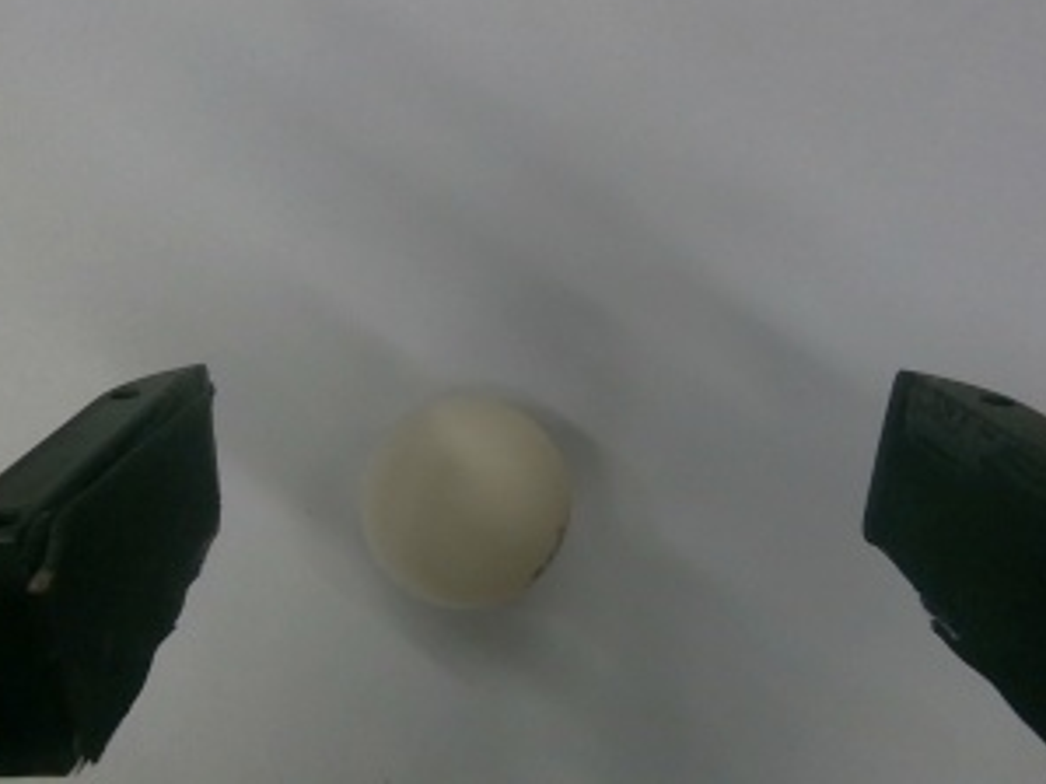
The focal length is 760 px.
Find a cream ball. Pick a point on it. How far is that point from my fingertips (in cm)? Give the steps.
Where the fingertips would meet: pixel (524, 407), depth ~ 11.2 cm
Cream ball: pixel (467, 502), depth ~ 13.1 cm
Ahead = object depth - fingertip depth = 13.1 - 11.2 = 1.9 cm
Right of the fingertips ~ -0.8 cm
Down from the fingertips ~ 1.7 cm
Total distance = sqrt(ahead**2 + right**2 + down**2) = sqrt(1.9**2 + (-0.8)**2 + 1.7**2) = 2.7 cm
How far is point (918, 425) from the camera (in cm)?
8.4
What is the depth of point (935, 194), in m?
0.187
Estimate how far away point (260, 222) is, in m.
0.177
